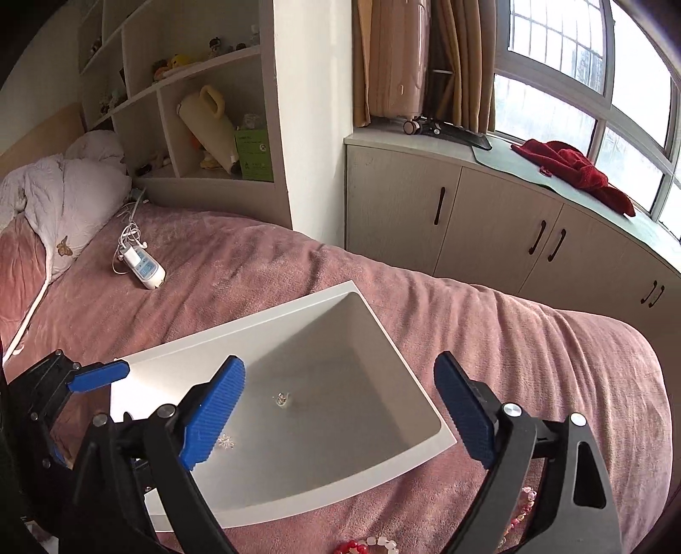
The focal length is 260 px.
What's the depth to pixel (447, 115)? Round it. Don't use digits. Eighty-three centimetres.
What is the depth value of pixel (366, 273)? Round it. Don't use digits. Forty-two centimetres.
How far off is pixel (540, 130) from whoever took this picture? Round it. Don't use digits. Eighty-four centimetres.
